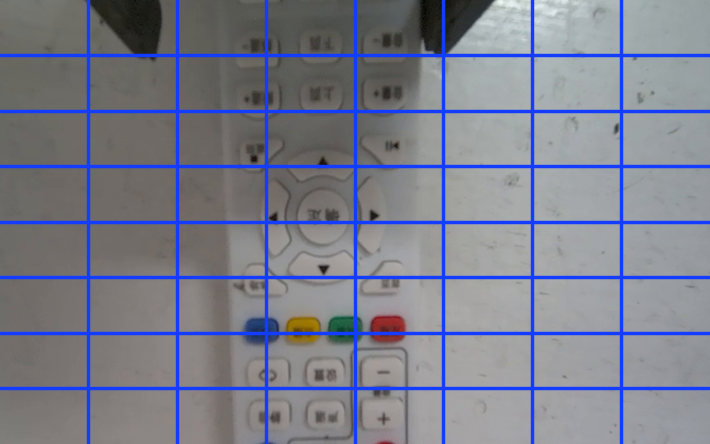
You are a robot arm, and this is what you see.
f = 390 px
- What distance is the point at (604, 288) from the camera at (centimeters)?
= 12.3
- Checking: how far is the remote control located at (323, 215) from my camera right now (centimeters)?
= 9.3
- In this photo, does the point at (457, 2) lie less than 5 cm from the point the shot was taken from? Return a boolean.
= false
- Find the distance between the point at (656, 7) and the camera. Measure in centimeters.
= 12.8
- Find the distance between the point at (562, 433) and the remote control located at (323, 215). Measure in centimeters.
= 9.4
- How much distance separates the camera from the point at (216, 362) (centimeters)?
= 10.8
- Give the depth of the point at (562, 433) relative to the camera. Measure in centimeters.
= 12.0
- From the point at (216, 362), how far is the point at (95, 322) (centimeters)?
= 3.8
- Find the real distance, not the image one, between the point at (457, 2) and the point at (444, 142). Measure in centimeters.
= 4.0
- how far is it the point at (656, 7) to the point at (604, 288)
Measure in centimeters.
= 7.3
